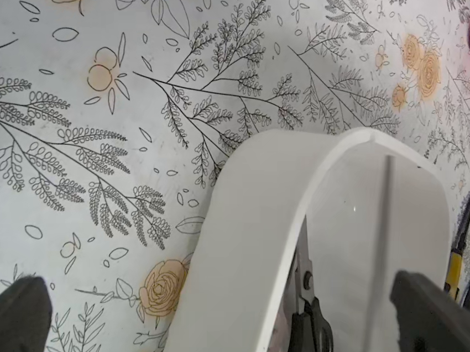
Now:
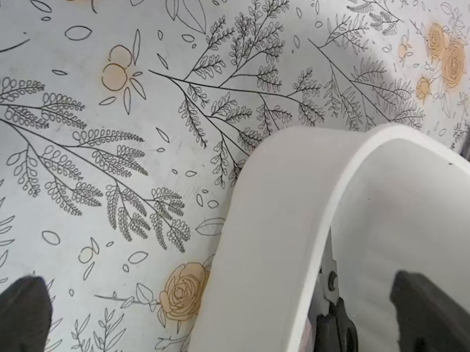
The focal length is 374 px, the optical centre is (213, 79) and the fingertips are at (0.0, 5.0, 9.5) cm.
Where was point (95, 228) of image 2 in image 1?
[77, 224]
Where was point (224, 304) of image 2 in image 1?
[201, 301]
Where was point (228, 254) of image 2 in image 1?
[206, 252]
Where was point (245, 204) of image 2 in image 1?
[224, 204]
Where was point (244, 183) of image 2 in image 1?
[223, 183]
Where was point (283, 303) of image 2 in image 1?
[257, 300]
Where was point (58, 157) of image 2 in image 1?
[42, 154]
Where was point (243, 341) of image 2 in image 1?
[218, 334]
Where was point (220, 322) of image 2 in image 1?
[197, 318]
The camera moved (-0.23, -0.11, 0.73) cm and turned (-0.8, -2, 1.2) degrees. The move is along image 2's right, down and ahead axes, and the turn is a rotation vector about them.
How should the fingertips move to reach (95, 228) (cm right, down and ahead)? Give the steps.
Same point in image 1: (77, 224)
Lens distortion: small
Without the rotation = (77, 224) rotated by (0.8, 2, -1.2) degrees = (95, 219)
Parallax in y = 219 - 228 = -9 px, too small to triangulate
Estimated depth ≈ 14.9 cm
Right of the camera ≈ -4.7 cm
Down from the camera ≈ 5.6 cm
Offset = (right, down, depth) - fingertips = (-4.7, 5.6, 14.9) - (0.0, 5.0, 9.5) = (-4.7, 0.6, 5.4) cm
Would the fingertips close on that exact spot? no
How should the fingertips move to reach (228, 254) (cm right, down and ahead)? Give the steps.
Same point in image 1: (206, 252)
Lens distortion: small
Without the rotation = (206, 252) rotated by (0.8, 2, -1.2) degrees = (223, 246)
Parallax in y = 246 - 254 = -8 px, too small to triangulate
Estimated depth ≈ 17.0 cm
Right of the camera ≈ 0.7 cm
Down from the camera ≈ 7.4 cm
Offset = (right, down, depth) - fingertips = (0.7, 7.4, 17.0) - (0.0, 5.0, 9.5) = (0.7, 2.4, 7.5) cm
Would the fingertips close on that exact spot? no
